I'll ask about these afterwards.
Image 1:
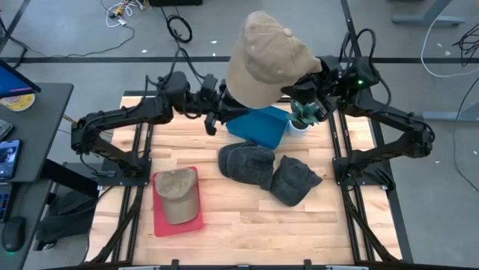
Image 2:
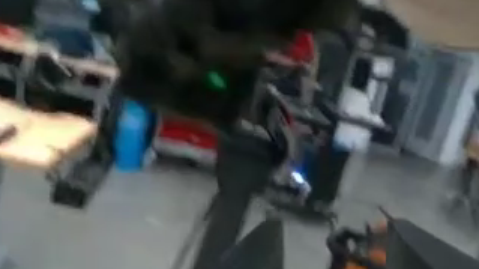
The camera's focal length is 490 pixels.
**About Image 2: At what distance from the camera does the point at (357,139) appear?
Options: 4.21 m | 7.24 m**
4.21 m

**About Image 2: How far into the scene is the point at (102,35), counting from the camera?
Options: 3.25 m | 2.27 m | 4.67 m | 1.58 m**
4.67 m

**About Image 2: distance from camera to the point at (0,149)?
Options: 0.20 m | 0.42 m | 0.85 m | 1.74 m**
1.74 m

